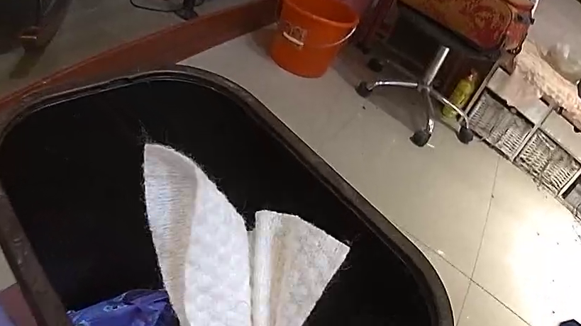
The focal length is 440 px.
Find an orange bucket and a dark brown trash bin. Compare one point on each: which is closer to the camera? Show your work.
Orange bucket: pixel (311, 30), depth ≈ 140.5 cm
Dark brown trash bin: pixel (384, 237), depth ≈ 26.9 cm
Comparison: 26.9 < 140.5
Closer to the camera: dark brown trash bin
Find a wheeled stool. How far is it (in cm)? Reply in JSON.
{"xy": [442, 23], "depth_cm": 120.1}
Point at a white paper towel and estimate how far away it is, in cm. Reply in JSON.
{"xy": [236, 279], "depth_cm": 9.8}
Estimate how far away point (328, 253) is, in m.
0.105
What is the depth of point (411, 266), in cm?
25.7
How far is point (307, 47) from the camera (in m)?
1.460
